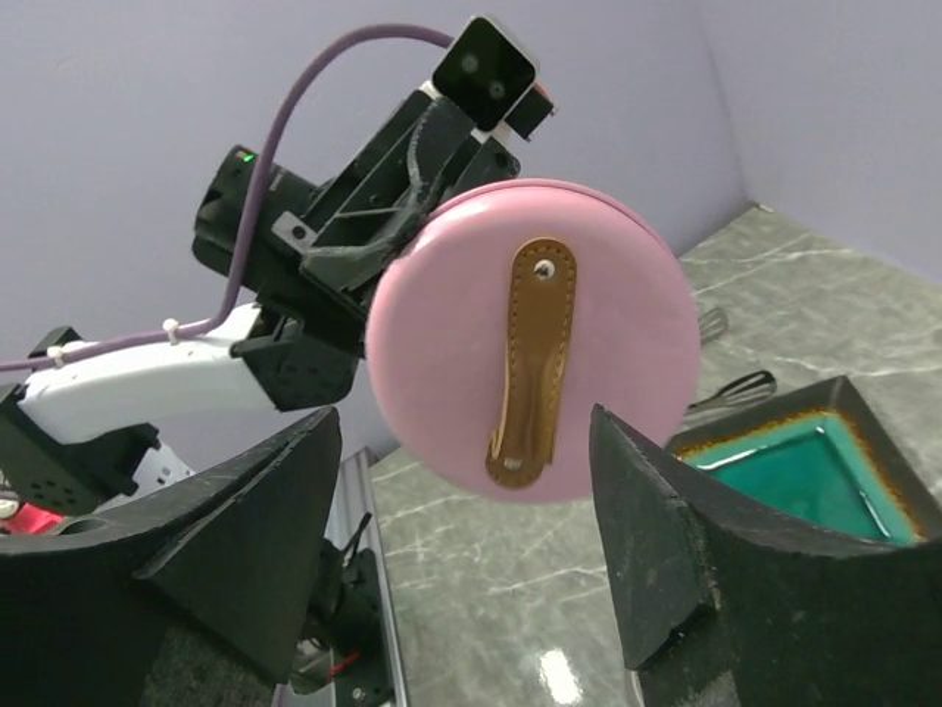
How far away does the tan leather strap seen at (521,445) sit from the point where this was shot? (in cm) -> roughly 18.3 centimetres
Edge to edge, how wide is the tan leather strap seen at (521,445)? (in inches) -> roughly 0.7 inches
